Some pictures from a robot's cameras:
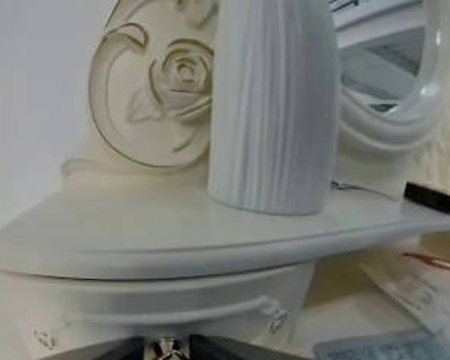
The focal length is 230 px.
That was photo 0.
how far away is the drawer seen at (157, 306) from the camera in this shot ~0.09 metres
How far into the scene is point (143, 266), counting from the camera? ~0.09 metres
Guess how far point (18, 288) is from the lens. ~0.07 metres
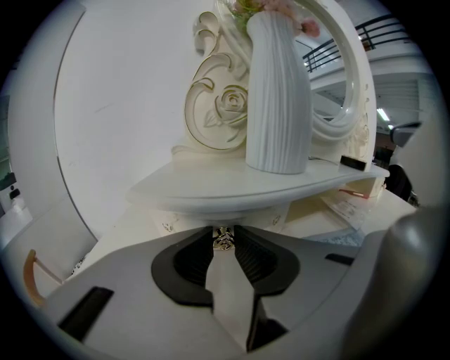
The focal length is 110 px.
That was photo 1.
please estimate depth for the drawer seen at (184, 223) ~0.10 metres
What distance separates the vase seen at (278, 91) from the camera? ~0.08 metres
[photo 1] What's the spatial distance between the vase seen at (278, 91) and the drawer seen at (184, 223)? ~0.17 metres
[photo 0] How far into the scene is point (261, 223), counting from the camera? ~0.13 metres
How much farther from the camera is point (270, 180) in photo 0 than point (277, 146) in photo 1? 0.03 metres
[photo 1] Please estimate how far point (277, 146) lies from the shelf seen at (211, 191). ~0.08 metres
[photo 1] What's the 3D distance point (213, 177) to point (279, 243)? ~0.09 metres
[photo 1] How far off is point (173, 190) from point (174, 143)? ~0.12 metres
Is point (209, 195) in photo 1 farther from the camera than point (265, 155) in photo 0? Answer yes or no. no
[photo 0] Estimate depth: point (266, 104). ~0.13 metres
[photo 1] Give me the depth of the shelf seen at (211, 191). ~0.09 metres
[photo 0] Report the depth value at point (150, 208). ~0.13 metres
